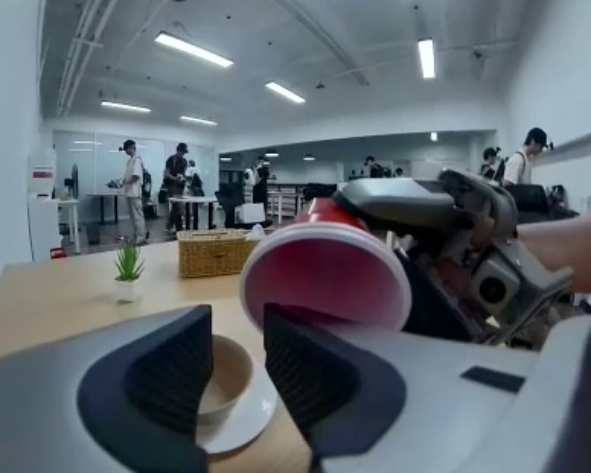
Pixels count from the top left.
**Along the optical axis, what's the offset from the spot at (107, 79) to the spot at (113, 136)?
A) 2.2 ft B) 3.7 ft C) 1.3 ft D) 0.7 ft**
A) 2.2 ft

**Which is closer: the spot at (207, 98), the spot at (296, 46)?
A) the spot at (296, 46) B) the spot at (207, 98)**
A) the spot at (296, 46)

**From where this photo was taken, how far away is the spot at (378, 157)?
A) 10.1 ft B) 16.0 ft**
B) 16.0 ft

